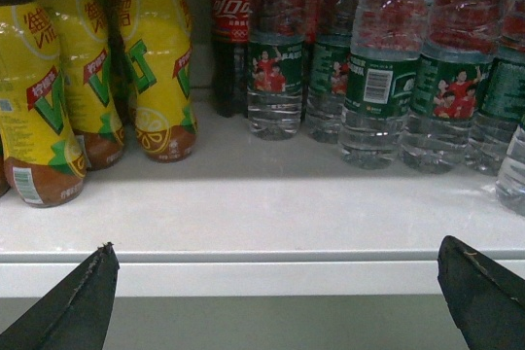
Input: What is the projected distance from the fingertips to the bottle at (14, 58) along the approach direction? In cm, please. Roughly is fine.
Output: Roughly 21 centimeters
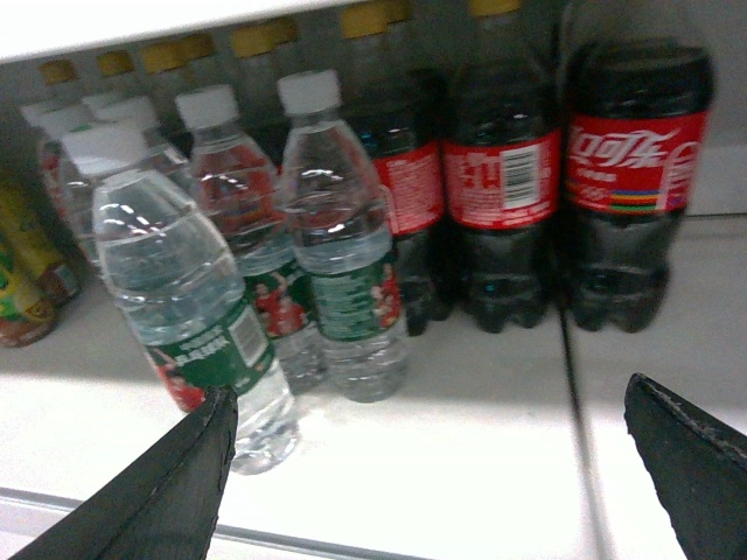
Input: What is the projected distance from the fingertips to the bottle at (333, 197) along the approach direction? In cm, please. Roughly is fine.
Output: Roughly 18 centimeters
